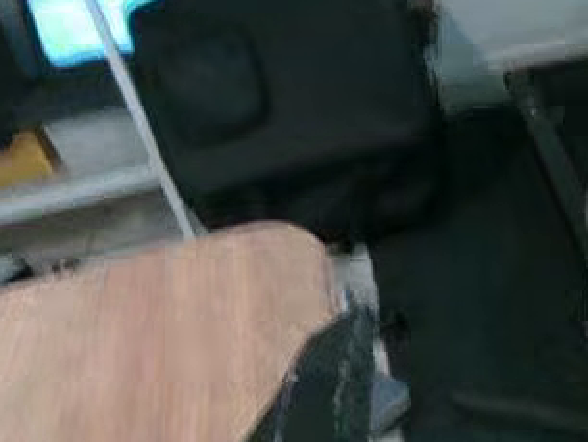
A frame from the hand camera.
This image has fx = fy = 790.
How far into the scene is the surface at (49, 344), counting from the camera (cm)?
Around 36.3 cm.
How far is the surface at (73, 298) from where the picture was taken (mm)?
Around 382 mm.
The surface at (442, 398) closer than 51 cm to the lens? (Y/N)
N.
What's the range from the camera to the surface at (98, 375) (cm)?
Around 34.0 cm.
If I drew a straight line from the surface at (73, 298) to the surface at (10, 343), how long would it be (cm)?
Around 3.2 cm.
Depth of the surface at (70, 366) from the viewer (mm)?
Around 349 mm.
